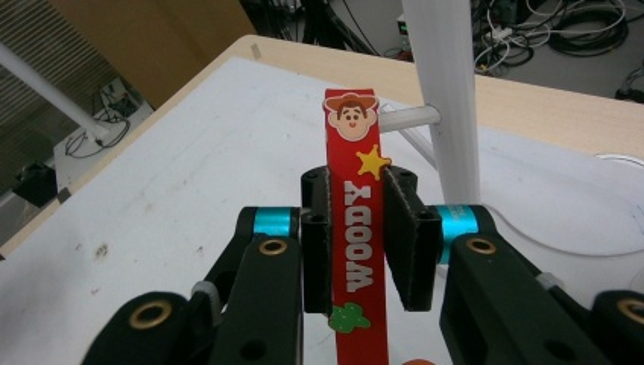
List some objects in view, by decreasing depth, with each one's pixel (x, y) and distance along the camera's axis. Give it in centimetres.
white pole: [85, 119], 184.3 cm
brown cardboard panel: [158, 46], 163.3 cm
black cable bundle: [594, 43], 116.5 cm
white pole: [439, 31], 10.6 cm

